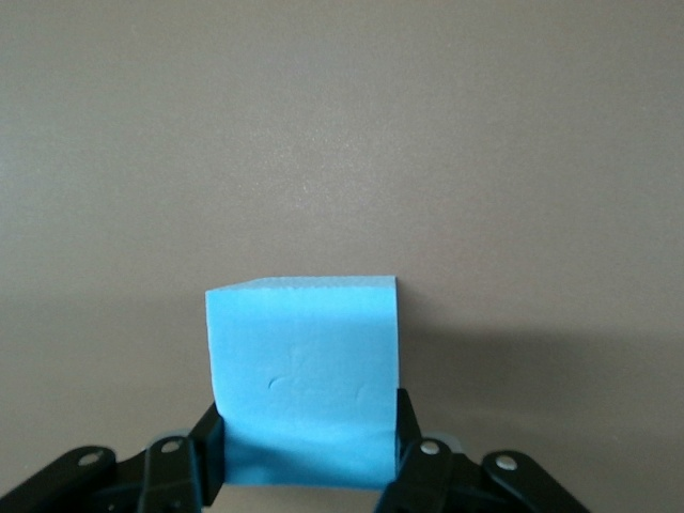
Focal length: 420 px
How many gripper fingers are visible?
Two
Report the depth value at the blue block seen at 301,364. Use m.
0.124 m, roughly.
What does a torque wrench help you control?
How tightly a bolt is turned
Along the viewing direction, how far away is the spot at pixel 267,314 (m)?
Its depth is about 0.125 m.
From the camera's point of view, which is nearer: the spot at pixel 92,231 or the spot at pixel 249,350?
The spot at pixel 249,350 is closer.
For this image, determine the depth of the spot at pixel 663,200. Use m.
0.166 m or so.
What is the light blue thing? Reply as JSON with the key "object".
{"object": "block"}
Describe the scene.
A light blue block sits between two black gripper fingers at the bottom of the view. Behind it is a plain grey-beige surface, with a soft shadow falling to the right. Nothing else is in view.
